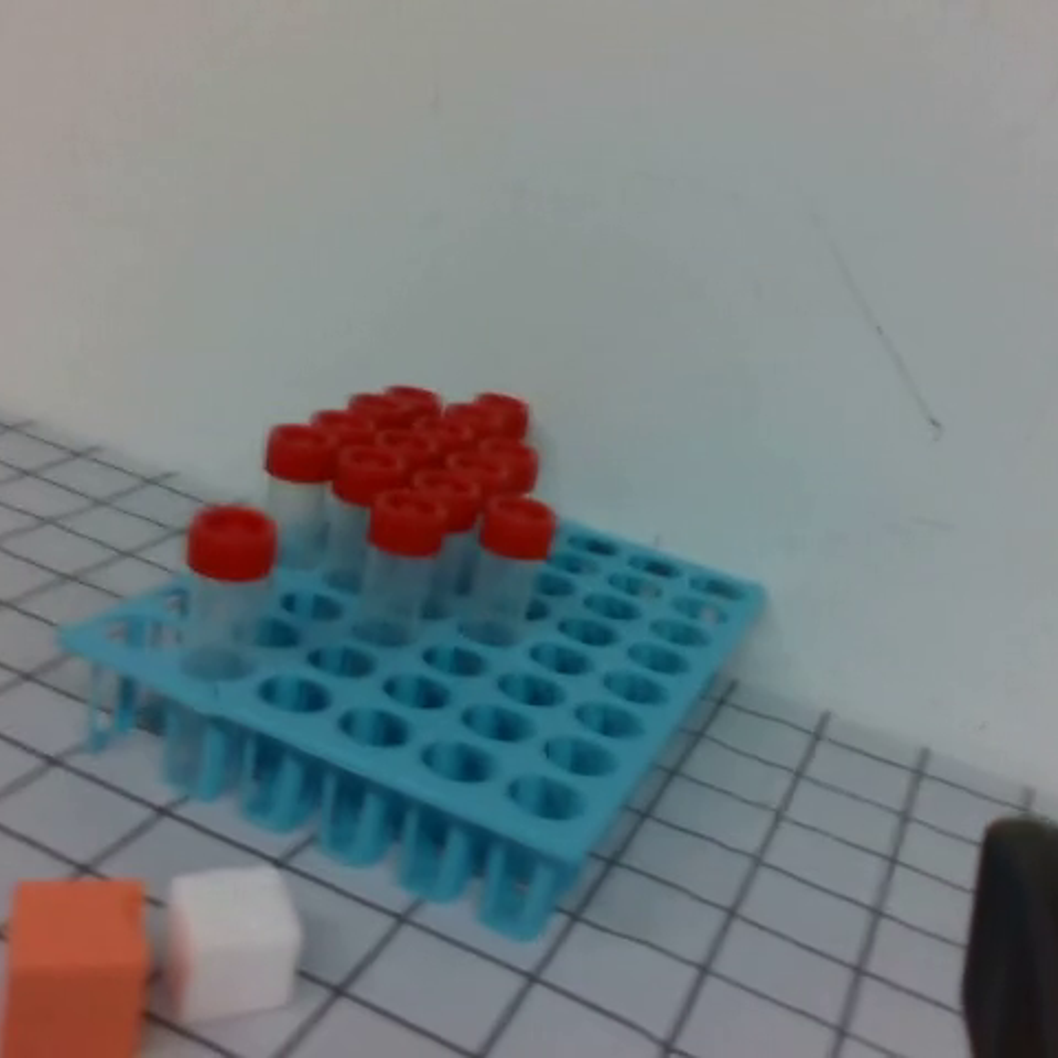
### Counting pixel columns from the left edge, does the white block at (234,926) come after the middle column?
no

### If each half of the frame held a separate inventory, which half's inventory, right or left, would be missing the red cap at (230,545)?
right

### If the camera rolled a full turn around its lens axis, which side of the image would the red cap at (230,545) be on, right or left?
left

